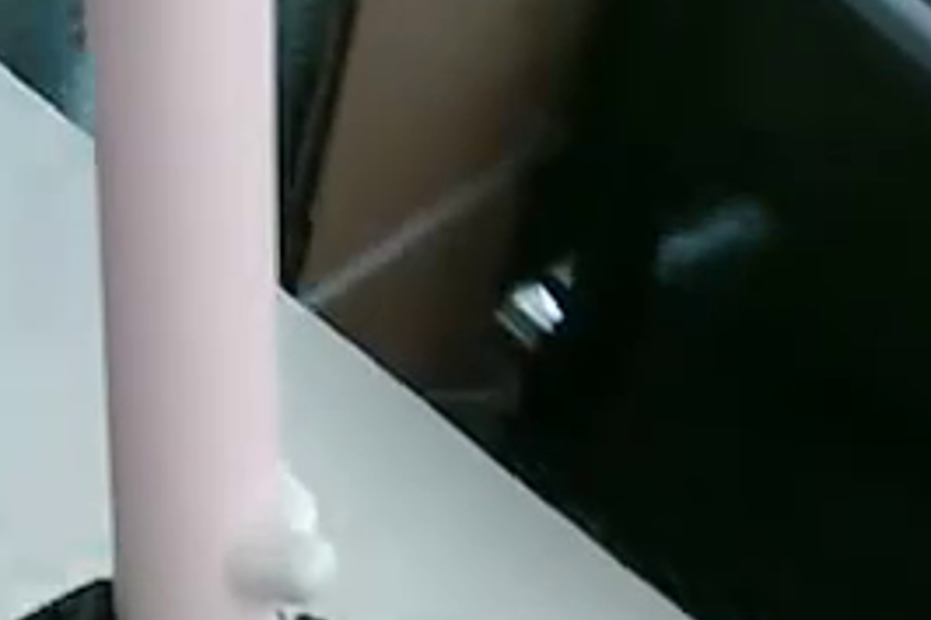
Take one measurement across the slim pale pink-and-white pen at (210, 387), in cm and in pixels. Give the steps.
Actual span ≈ 1.3 cm
Endpoints: (109, 389), (274, 387)
Span in pixels = √((274 - 109)² + (389 - 387)²) = 165 px
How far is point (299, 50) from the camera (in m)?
1.120
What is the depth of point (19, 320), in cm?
54.2
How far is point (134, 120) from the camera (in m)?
0.114
